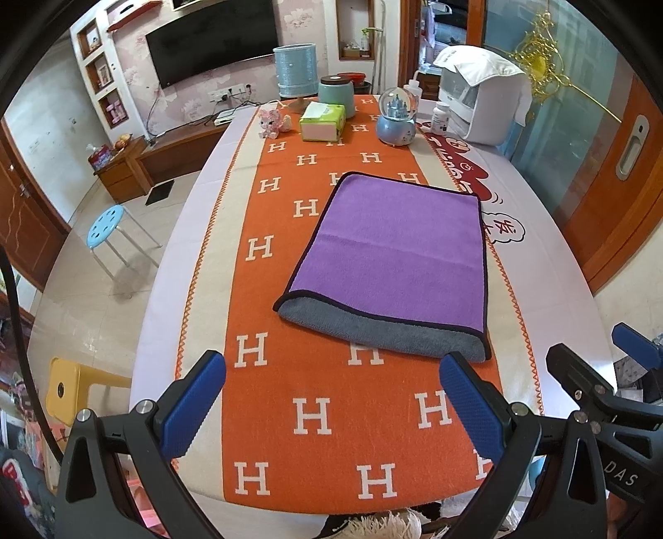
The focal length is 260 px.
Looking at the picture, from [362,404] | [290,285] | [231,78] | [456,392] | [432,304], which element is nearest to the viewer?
[456,392]

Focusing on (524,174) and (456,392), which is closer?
(456,392)

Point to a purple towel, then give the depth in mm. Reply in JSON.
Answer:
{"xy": [398, 253], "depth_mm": 387}

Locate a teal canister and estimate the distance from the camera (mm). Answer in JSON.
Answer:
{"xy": [337, 93], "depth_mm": 587}

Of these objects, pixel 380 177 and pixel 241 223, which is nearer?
pixel 241 223

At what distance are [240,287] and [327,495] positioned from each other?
0.316m

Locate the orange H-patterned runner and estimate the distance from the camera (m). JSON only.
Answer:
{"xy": [315, 419], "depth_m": 0.272}

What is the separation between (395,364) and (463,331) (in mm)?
101

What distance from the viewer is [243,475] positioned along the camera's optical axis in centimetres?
23.2

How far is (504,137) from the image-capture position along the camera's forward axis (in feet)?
1.808

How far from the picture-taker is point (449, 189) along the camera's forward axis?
0.477m

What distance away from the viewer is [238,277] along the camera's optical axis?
38.5 cm

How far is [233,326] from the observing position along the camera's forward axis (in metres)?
0.342

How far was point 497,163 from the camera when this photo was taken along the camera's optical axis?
548 mm

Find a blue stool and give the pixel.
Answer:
[106, 226]

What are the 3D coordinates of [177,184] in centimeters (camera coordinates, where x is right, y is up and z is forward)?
(-135.6, 85.7, 185.7)

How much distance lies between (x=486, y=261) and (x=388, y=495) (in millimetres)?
380

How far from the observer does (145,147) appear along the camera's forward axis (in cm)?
170.1

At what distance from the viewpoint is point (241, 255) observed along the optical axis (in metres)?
0.409

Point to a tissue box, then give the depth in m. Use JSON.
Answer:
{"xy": [322, 121], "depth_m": 0.547}

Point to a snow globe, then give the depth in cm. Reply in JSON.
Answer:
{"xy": [397, 120], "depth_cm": 51.6}

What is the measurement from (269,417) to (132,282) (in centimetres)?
164.3

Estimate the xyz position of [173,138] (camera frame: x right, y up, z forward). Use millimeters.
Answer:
(-1365, 1244, 1669)
